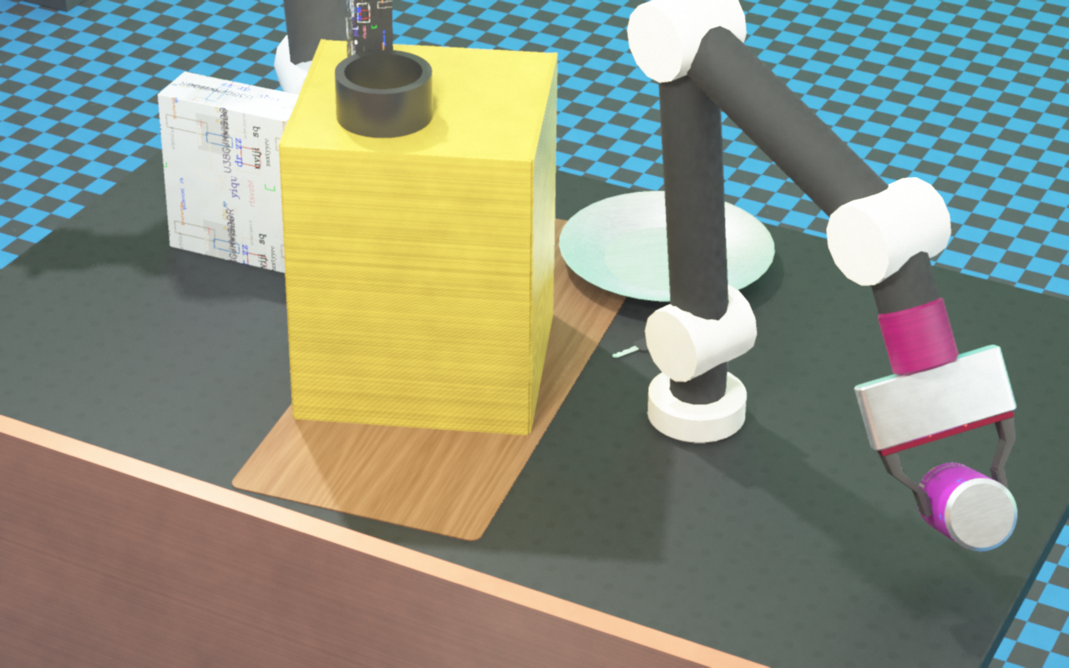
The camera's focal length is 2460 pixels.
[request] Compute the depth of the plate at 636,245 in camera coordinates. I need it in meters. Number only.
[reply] 2.81
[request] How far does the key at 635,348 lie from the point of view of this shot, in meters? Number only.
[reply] 2.64
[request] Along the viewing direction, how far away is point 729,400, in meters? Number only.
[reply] 2.50
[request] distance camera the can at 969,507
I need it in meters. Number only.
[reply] 2.20
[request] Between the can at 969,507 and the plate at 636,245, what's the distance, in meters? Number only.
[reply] 0.72
